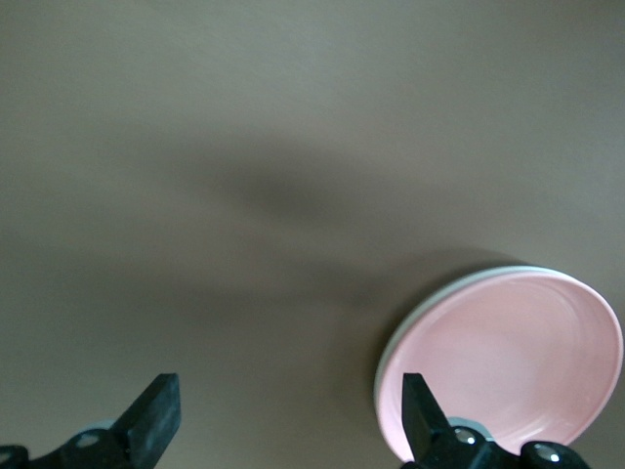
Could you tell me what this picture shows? A round dish with a pink inside sits on a plain greyish-beige surface, with the dark gripper fingers of a robot or hand-held tool at the bottom edge.
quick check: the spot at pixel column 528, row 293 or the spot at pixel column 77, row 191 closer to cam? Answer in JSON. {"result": "spot at pixel column 77, row 191"}
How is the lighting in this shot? Rather dim, with soft shadows
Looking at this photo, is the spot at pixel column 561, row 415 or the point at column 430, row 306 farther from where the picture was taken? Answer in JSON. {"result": "spot at pixel column 561, row 415"}
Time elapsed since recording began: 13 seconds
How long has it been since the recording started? It has been 13 seconds since the recording began.
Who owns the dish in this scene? The photo can't tell me that
